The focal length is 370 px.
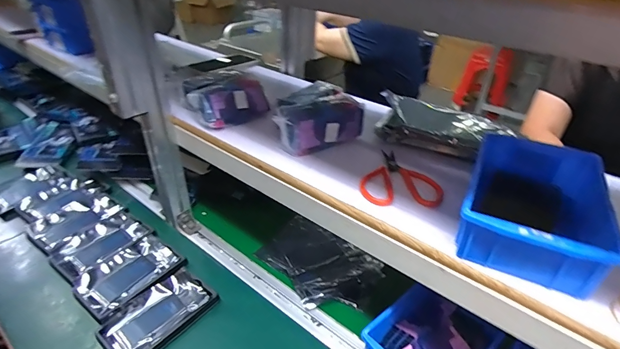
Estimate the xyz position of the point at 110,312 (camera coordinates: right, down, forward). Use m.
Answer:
(-0.304, 0.209, 0.568)

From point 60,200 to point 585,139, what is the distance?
1.16 meters

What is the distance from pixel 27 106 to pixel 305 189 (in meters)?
1.10

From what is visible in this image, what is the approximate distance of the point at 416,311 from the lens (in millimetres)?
568

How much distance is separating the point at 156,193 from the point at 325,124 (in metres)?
0.42

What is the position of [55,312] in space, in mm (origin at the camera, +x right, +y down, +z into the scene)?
(-389, 210, 571)

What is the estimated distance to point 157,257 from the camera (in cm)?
65.6

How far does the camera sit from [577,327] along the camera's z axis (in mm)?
333

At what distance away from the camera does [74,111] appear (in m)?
0.95

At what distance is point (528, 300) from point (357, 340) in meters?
0.28

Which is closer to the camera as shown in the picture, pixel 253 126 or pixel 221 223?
pixel 253 126

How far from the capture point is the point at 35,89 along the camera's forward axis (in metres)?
1.08

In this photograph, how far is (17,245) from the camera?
68.4 cm

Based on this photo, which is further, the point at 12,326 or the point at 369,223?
the point at 12,326

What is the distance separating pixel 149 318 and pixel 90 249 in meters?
0.21

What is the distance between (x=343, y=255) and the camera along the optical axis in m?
0.66

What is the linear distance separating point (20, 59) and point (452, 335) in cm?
131.6

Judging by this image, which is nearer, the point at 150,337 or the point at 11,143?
the point at 150,337

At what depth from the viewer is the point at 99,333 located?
53.7cm

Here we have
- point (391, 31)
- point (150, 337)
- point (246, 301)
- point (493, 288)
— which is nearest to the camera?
point (493, 288)

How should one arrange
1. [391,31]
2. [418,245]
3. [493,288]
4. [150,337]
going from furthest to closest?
1. [391,31]
2. [150,337]
3. [418,245]
4. [493,288]

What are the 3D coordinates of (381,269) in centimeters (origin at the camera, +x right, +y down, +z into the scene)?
(12.2, 16.2, 63.7)

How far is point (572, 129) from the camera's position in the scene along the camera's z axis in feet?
2.81
